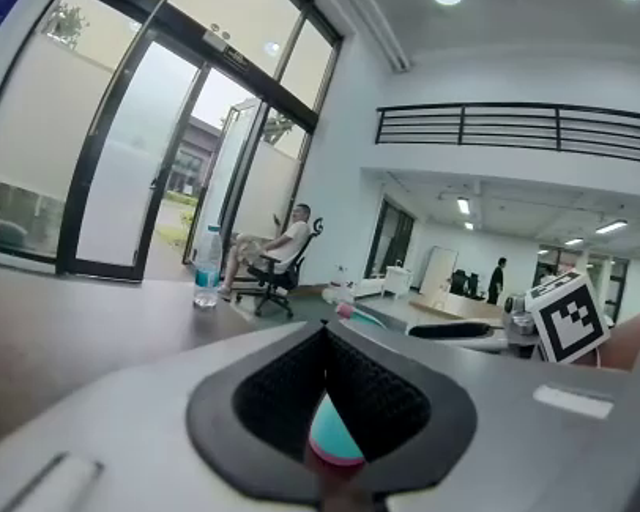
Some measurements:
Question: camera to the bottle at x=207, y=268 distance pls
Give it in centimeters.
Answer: 57.4 cm.

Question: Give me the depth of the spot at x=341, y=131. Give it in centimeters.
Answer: 328.9 cm.

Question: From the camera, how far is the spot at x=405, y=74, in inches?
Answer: 142.6 in.

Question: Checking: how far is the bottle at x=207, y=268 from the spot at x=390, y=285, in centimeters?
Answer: 584.2 cm.

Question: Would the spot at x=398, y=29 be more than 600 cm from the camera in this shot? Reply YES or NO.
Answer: NO.

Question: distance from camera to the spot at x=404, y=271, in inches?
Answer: 229.8 in.

